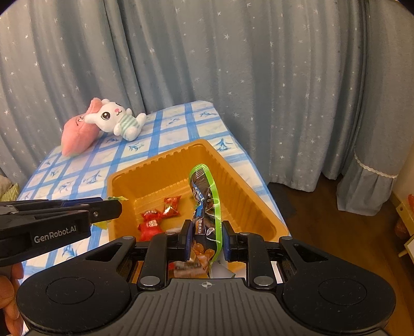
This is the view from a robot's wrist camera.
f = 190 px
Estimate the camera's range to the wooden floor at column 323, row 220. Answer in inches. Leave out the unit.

42.1

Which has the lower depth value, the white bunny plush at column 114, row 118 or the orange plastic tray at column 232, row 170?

orange plastic tray

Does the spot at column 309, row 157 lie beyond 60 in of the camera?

No.

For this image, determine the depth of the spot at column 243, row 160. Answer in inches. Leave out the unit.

16.5

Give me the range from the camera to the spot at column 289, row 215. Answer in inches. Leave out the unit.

45.4

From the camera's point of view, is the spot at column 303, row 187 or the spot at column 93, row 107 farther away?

spot at column 303, row 187

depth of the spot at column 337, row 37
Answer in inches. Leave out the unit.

22.5

